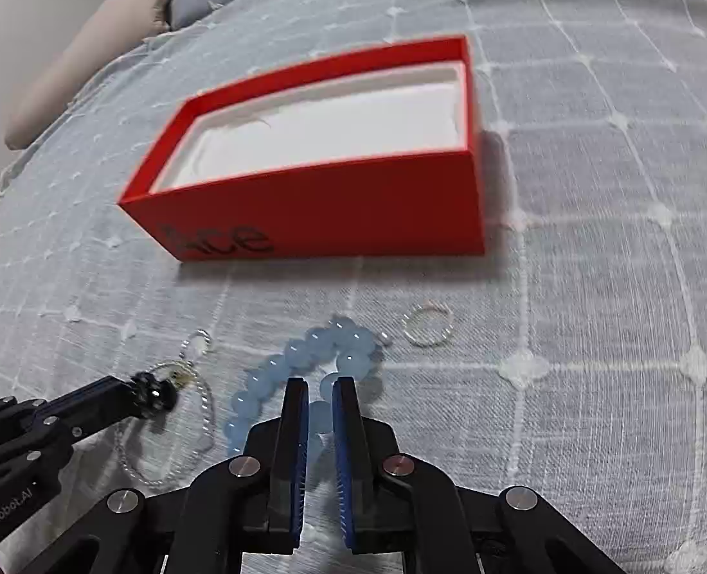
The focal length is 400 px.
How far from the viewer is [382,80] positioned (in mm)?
180

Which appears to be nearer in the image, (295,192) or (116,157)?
(295,192)

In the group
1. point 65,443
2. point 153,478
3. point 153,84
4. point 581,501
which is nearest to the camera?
point 581,501

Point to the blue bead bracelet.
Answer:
(306, 356)

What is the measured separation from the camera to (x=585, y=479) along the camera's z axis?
10.0cm

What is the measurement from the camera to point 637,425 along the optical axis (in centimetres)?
10.2

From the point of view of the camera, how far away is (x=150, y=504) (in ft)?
0.20

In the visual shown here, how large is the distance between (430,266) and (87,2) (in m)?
2.21

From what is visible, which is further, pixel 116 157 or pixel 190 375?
pixel 116 157

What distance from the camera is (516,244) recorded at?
0.513 feet

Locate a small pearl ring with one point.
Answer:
[426,324]

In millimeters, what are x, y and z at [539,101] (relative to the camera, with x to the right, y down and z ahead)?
(111, -108, 197)

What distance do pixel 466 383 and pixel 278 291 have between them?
9.8 cm

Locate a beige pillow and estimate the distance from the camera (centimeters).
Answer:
(89, 48), 63.4 centimeters

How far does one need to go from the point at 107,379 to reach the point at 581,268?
21.9cm

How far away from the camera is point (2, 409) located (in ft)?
0.44

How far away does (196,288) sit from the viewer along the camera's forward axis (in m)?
0.21

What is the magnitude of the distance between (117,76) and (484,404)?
836 millimetres

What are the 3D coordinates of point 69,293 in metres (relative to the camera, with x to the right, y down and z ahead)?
(-0.226, 0.005, 0.259)

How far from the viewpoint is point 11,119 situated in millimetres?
671
